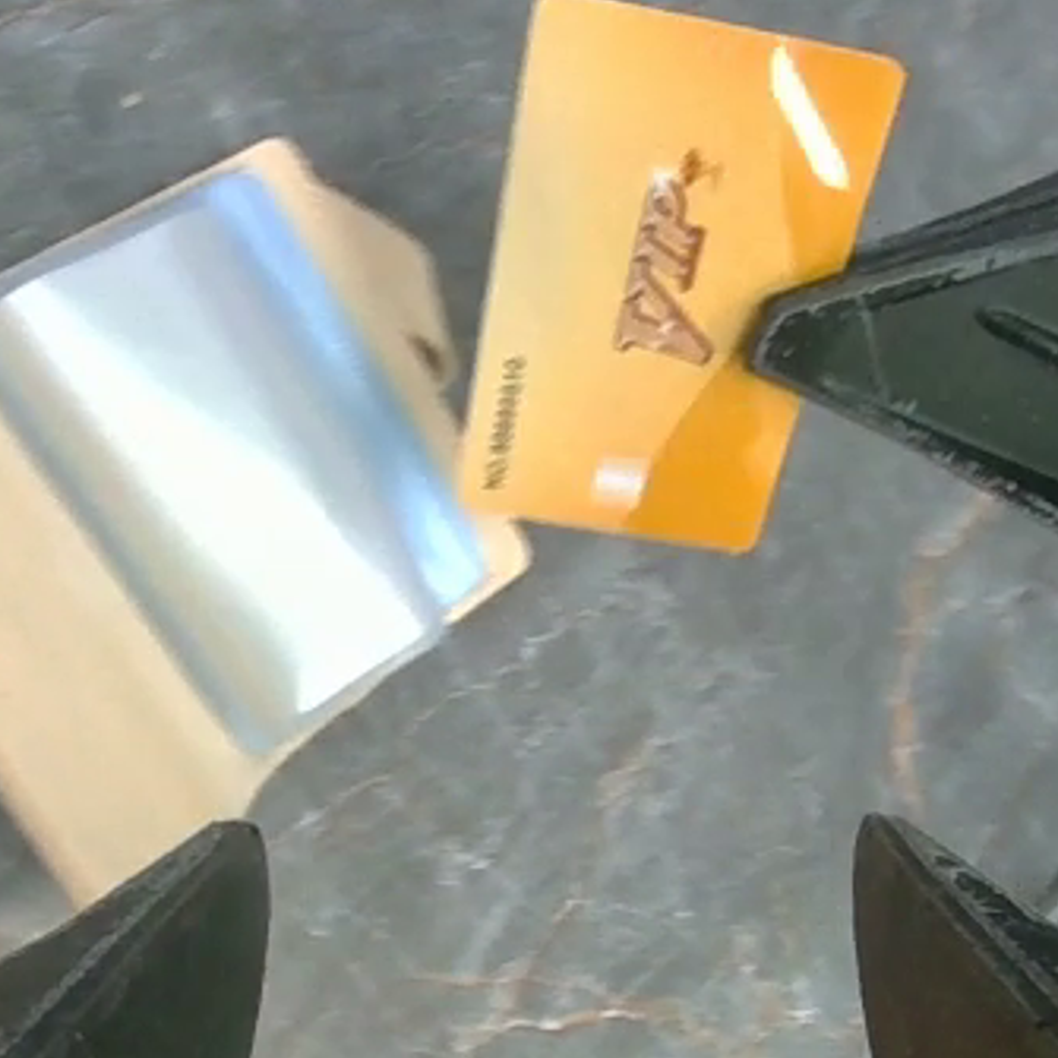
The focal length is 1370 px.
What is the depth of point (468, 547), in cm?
29.3
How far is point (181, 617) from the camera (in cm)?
25.3
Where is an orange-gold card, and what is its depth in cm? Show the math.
Location: (696, 150)
Opposite edges: (621, 532), (722, 27)
Size in the image = sqrt((722 - 621)^2 + (532 - 27)^2) = 515 px
True size ≈ 8.0 cm
Depth = focal length * true size / size in the image = 1370 * 8.0 / 515 = 21.3 cm
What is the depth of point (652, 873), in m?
0.332
